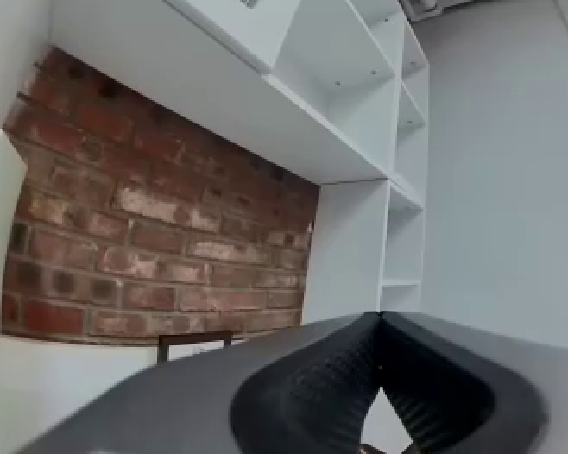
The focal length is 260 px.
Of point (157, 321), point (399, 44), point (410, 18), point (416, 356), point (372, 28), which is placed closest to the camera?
point (416, 356)

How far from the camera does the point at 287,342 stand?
0.087 meters

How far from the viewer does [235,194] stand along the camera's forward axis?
680mm

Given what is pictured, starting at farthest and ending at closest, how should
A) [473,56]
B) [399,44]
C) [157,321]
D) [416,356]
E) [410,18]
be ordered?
[410,18]
[473,56]
[399,44]
[157,321]
[416,356]

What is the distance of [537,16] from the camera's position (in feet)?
2.274

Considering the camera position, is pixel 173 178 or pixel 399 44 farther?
pixel 399 44

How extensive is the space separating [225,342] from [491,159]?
3.916 ft

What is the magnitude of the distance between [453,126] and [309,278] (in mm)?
1022

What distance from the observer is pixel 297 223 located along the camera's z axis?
2.727 feet

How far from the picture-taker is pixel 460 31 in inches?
41.83

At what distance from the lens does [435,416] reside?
6.8 centimetres

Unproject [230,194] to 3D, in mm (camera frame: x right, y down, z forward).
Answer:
(-133, -79, 670)

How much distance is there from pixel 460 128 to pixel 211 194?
44.90 inches

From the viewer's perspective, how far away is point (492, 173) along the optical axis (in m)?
0.859

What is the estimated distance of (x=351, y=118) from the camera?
0.707 meters

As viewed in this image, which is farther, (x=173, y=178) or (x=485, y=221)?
(x=485, y=221)

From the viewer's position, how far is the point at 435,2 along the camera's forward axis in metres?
1.011

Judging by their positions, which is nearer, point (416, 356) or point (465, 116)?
point (416, 356)

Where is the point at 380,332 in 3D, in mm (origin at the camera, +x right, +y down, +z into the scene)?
(38, 46, 104)

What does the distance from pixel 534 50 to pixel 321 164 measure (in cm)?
137.8

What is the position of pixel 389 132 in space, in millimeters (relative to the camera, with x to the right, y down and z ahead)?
(262, -247, 603)

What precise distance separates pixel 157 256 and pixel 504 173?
1.244 m

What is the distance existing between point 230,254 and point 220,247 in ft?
0.112
